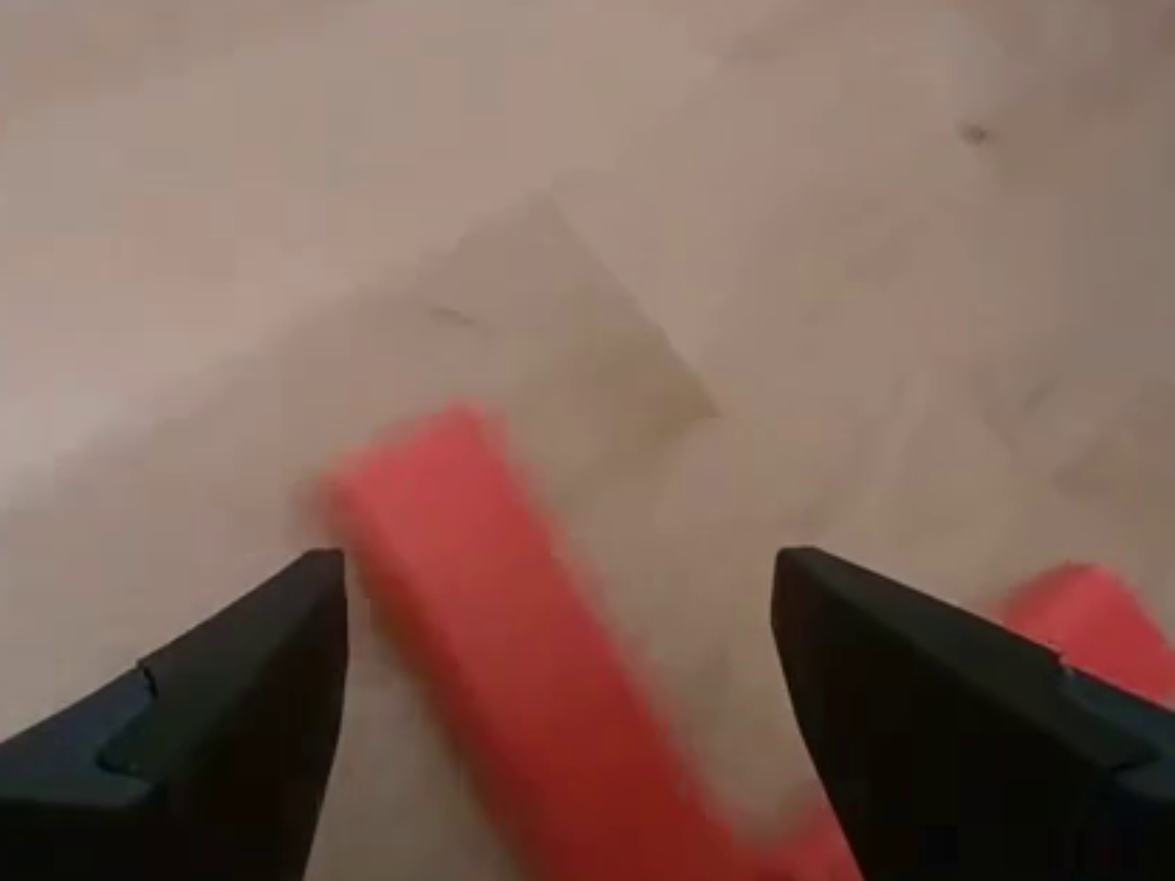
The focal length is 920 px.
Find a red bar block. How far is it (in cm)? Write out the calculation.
Position in the image: (639, 862)
Opposite edges: (464, 751), (619, 658)
Size in pixels = sqrt((619 - 464)^2 + (751 - 658)^2) = 181 px
Actual size ≈ 2.5 cm
Distance from the camera = focal length * actual size / size in pixels = 920 * 2.5 / 181 = 12.7 cm
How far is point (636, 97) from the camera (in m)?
0.169
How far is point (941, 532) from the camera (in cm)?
15.7
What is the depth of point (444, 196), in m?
0.152
